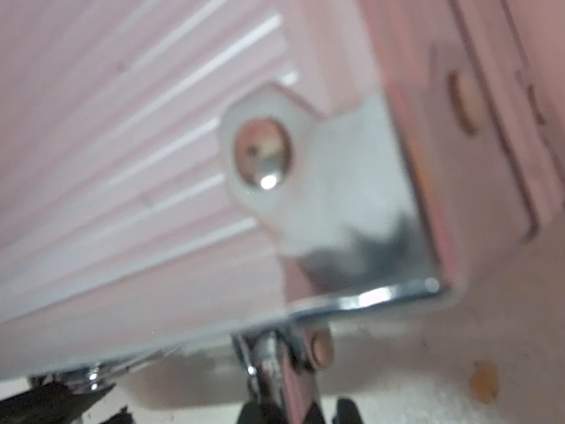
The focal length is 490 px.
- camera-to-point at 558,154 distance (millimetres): 87
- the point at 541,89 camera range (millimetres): 86
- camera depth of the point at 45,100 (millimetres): 79
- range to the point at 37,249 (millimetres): 87
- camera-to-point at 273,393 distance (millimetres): 92
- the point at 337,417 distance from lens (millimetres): 92
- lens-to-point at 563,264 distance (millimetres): 90
